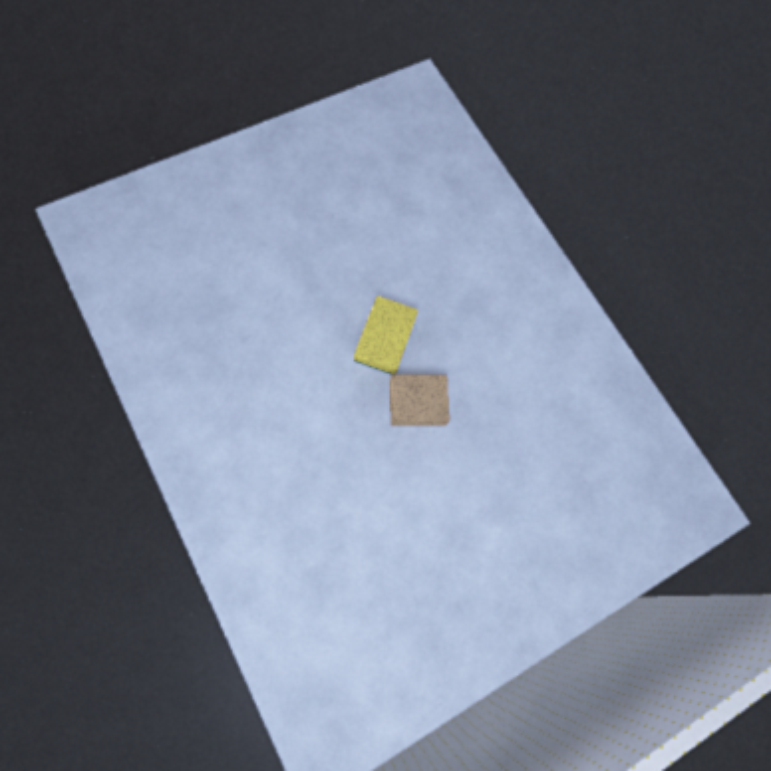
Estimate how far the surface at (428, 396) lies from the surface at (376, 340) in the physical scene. 11.6 centimeters
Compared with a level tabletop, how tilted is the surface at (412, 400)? 0°
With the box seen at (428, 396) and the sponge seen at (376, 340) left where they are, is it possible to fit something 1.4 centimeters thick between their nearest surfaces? No
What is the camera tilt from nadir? 18°
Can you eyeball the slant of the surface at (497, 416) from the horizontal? 0°
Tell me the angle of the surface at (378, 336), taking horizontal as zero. 0°
